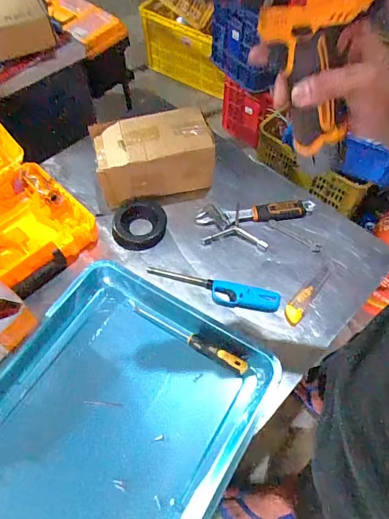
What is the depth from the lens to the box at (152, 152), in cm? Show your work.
Edge pixels: (96, 171), (215, 146)
Real size across the line of sight ≈ 26.1 cm
Size in the image = √((215 - 96)² + (171 - 146)²) = 122 px
Focal length ≈ 390 px
Depth = focal length × real size / size in the image = 390 × 26.1 / 122 = 83.4 cm
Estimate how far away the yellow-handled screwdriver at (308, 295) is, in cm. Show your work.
Edge pixels: (327, 266), (287, 322)
Real size across the line of sight ≈ 13.2 cm
Size in the image = √((327 - 287)² + (322 - 266)²) = 69 px
Depth = focal length × real size / size in the image = 390 × 13.2 / 69 = 74.6 cm
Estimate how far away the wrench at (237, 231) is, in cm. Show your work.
Edge pixels: (202, 240), (268, 247)
Real size across the line of sight ≈ 13.7 cm
Size in the image = √((268 - 202)² + (247 - 240)²) = 66 px
Depth = focal length × real size / size in the image = 390 × 13.7 / 66 = 81.0 cm
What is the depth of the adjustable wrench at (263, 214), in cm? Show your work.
Edge pixels: (195, 220), (315, 208)
Real size across the line of sight ≈ 25.5 cm
Size in the image = √((315 - 195)² + (220 - 208)²) = 121 px
Depth = focal length × real size / size in the image = 390 × 25.5 / 121 = 82.2 cm
